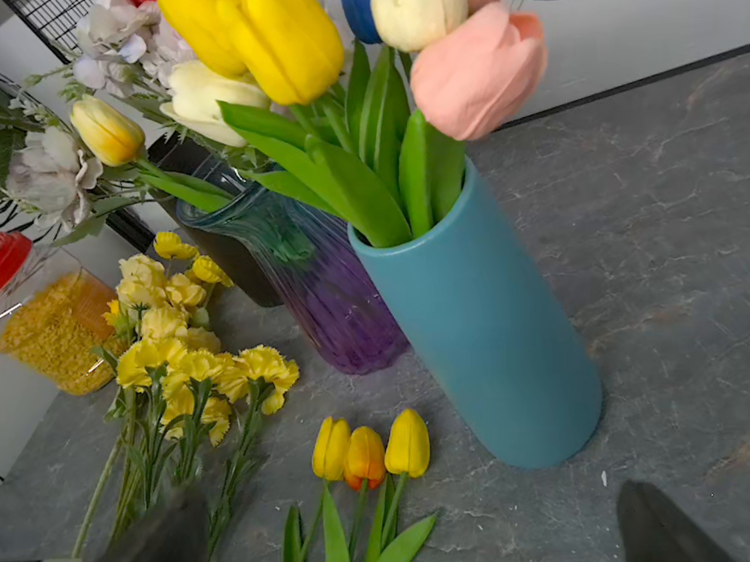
If y counts upward from the bottom of the image, does max(y of the bloom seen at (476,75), y of the vase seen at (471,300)) equal the y of the bloom?
Yes

If you convert top-origin pixel y to y-up coordinates using y' = height - y, which has the smaller y', the bloom or the vase?
The vase

